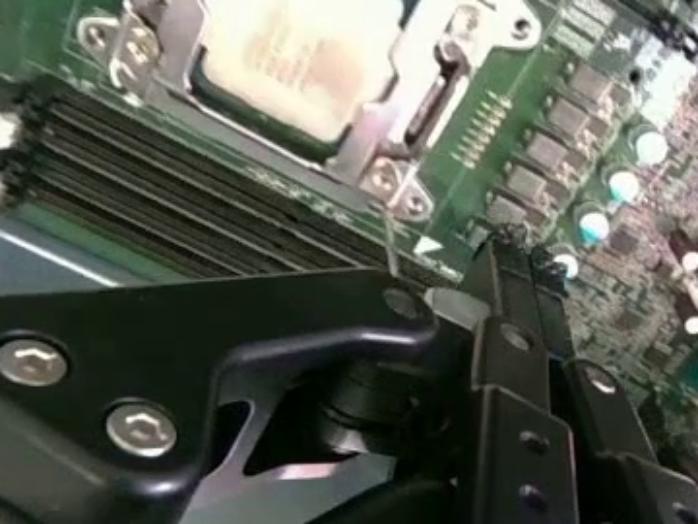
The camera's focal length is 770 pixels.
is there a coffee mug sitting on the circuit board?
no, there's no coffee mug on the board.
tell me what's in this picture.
a black robot gripper with metal screws is in front of a green circuit board that has a processor in a metal frame and a row of long black slots.
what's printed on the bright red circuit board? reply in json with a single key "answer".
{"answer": "the circuit board is green, not red, and any printing on it is too blurry to read"}
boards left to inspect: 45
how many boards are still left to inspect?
there are 45 boards left to inspect.
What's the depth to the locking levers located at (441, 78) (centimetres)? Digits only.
20.1
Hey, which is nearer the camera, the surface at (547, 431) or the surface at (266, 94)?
surface at (547, 431)
